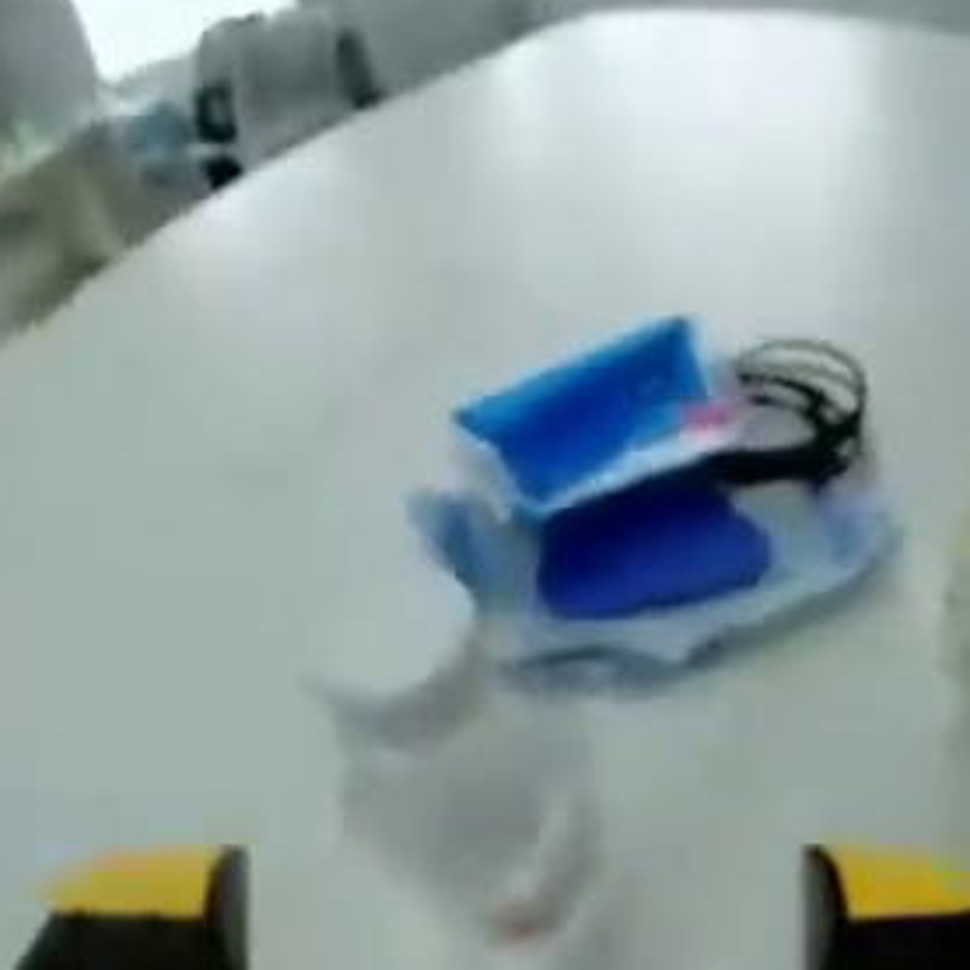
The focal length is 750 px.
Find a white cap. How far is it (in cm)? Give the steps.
Position in the image: (400, 642)
Edges: (317, 686), (477, 622)
Span in pixels = sqrt((477 - 317)^2 + (686 - 622)^2) = 172 px
Physical span ≈ 2.9 cm
Distance = focal length * physical span / span in pixels = 750 * 2.9 / 172 = 12.6 cm
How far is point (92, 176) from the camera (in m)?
2.520
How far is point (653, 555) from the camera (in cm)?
34.2
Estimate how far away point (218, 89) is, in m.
2.030
